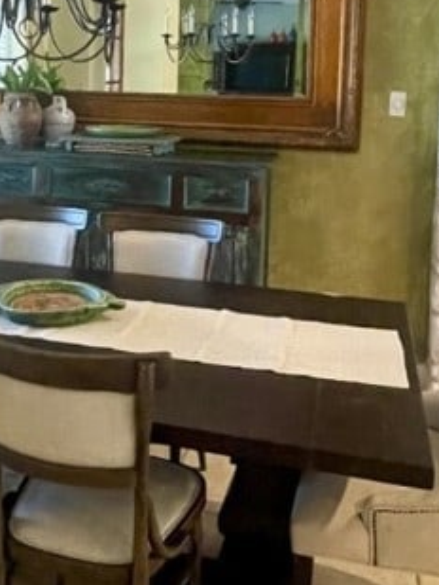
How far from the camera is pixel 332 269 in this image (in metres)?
3.79

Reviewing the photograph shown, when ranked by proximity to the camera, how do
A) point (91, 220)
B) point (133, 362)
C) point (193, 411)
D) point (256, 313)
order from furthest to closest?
point (91, 220)
point (256, 313)
point (193, 411)
point (133, 362)

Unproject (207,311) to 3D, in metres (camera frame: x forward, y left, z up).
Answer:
(2.31, 0.04, -0.04)

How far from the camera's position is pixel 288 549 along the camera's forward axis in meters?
2.25

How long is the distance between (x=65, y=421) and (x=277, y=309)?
0.96 metres

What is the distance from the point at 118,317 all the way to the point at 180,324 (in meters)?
0.18

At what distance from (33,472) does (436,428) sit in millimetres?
1178

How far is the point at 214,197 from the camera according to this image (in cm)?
335

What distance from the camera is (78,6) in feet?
7.33

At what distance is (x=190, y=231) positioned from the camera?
8.81 ft

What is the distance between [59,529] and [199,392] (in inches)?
16.1

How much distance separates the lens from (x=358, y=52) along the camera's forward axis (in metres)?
3.45

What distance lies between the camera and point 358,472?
5.30 feet

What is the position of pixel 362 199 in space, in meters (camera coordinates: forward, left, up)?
(3.66, -0.67, 0.45)

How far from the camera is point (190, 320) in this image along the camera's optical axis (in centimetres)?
222

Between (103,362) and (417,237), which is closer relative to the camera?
(103,362)

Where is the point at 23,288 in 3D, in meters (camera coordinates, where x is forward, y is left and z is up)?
(2.26, 0.58, 0.01)

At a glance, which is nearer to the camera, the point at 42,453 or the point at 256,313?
the point at 42,453

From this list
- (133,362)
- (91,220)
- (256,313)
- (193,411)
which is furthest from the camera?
(91,220)

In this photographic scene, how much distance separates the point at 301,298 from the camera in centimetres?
249

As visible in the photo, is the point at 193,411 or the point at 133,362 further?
the point at 193,411

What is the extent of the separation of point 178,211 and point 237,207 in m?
0.27

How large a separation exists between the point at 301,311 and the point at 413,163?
152cm
